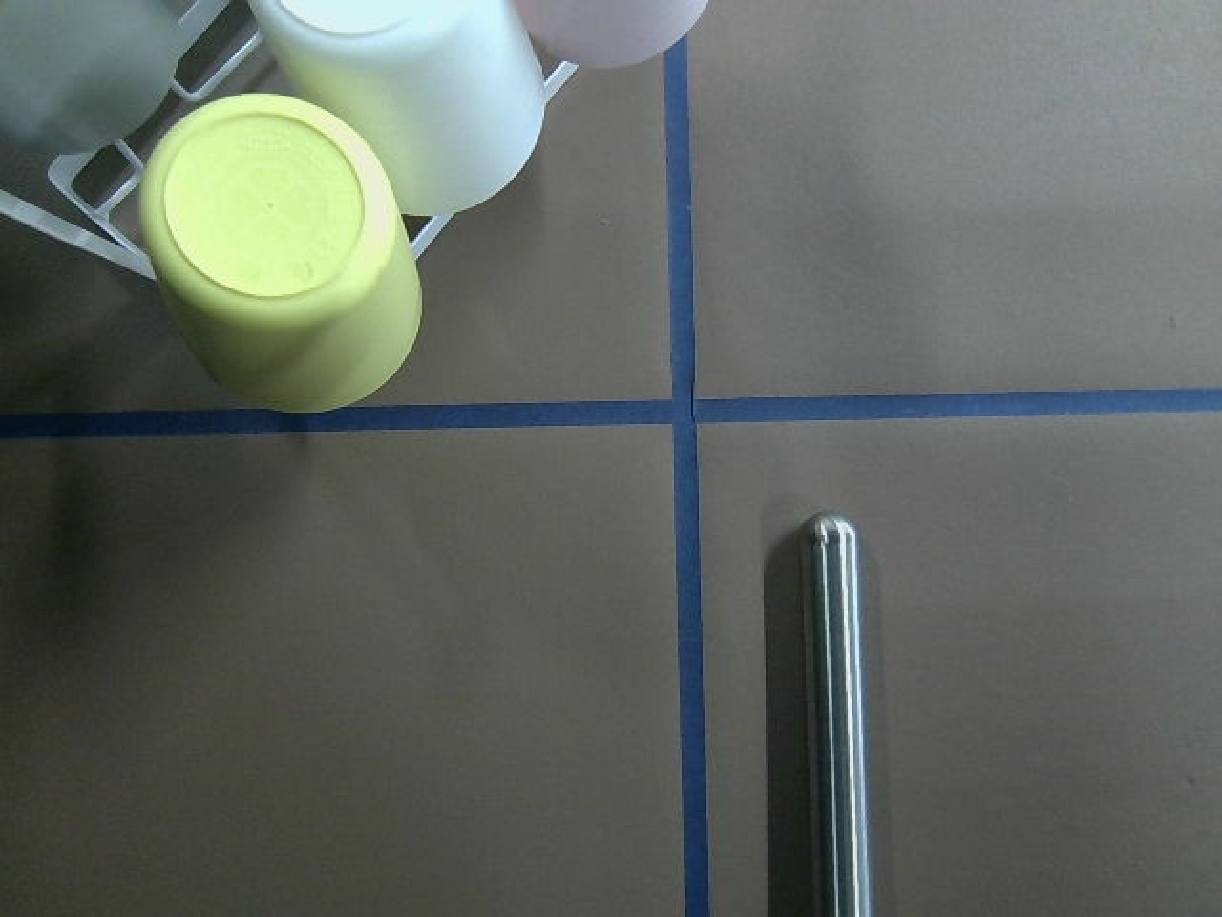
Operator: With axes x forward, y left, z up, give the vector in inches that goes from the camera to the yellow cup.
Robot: (8.1, 3.1, 2.3)
